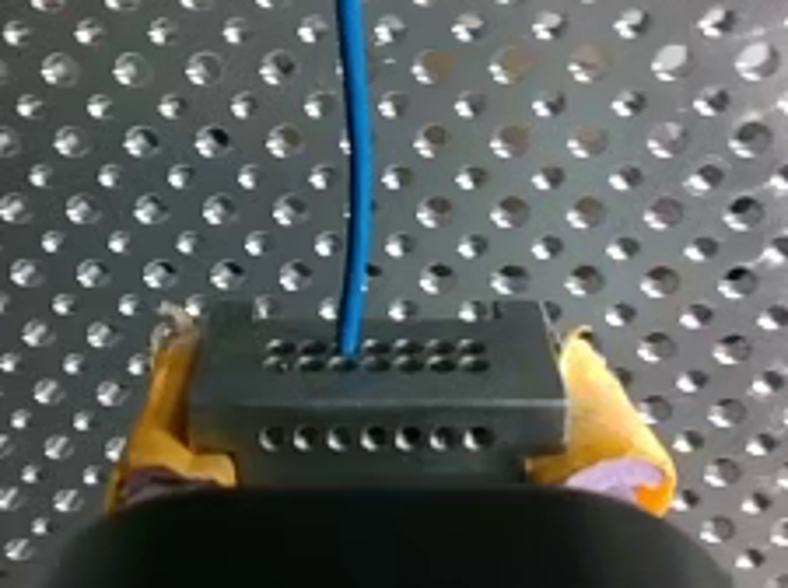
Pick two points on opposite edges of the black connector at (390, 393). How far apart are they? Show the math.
Real size ~ 4.1 cm
Endpoints: (190, 393), (562, 393)
Size in pixels = 562 - 190 = 372 px
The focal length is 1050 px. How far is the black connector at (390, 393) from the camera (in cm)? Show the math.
Depth = focal length * real size / size in pixels = 1050 * 4.1 / 372 = 11.6 cm
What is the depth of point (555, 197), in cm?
28.1
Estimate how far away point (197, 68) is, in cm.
28.1
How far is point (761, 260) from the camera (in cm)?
28.1
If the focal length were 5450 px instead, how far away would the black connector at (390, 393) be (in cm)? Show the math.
Depth = focal length * real size / size in pixels = 5450 * 4.1 / 372 = 60.1 cm
